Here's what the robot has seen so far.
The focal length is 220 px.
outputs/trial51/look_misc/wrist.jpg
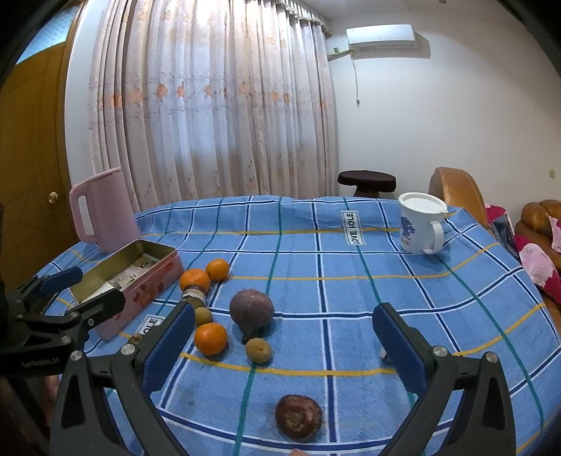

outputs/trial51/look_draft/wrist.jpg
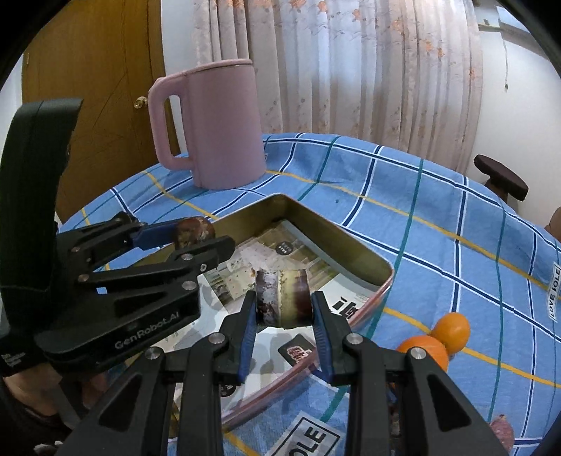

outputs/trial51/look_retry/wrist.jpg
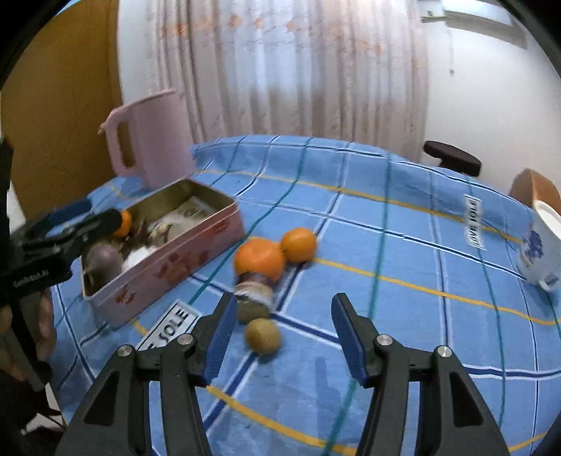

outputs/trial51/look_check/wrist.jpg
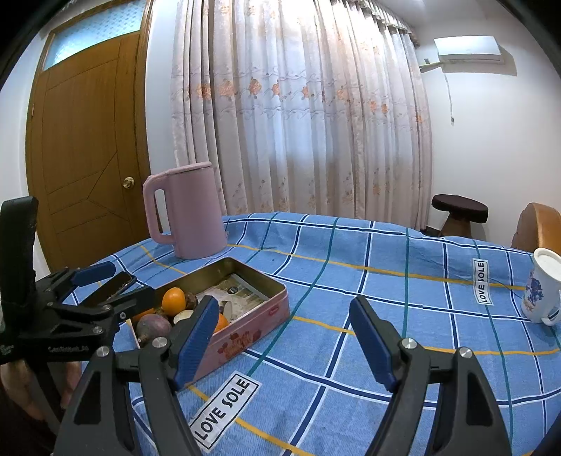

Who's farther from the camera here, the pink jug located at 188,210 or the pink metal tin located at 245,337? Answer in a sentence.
I think the pink jug.
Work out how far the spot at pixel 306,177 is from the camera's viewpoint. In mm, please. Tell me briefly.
Somewhere near 1282 mm.
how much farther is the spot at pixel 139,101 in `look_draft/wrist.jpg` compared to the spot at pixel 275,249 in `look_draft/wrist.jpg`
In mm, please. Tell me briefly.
By about 394 mm.
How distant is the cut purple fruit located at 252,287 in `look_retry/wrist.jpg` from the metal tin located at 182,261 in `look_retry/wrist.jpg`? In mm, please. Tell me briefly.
Just about 89 mm.
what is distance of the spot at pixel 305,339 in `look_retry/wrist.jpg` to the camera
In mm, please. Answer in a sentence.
It's roughly 153 mm from the lens.
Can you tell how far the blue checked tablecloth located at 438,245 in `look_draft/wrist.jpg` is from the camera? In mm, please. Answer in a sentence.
It's about 219 mm away.
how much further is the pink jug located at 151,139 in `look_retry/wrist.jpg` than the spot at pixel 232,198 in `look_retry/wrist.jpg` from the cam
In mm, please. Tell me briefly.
111 mm farther.
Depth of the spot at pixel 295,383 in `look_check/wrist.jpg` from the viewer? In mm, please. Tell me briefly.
Depth: 184 mm.
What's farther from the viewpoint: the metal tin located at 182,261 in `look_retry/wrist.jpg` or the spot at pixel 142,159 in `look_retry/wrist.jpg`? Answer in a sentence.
The spot at pixel 142,159 in `look_retry/wrist.jpg` sits farther back.
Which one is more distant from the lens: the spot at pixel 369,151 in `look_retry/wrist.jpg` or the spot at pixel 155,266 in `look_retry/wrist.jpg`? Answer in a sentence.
The farther one is the spot at pixel 369,151 in `look_retry/wrist.jpg`.
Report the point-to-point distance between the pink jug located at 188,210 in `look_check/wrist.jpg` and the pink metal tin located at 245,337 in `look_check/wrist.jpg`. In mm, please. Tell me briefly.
approx 321 mm
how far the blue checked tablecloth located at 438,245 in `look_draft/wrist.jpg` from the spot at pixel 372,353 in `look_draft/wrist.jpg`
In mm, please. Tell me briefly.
224 mm
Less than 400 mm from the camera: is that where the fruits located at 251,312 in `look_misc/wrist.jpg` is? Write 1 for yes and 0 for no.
1
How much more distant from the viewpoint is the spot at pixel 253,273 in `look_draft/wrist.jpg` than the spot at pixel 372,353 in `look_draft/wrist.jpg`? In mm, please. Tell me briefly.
By about 140 mm.
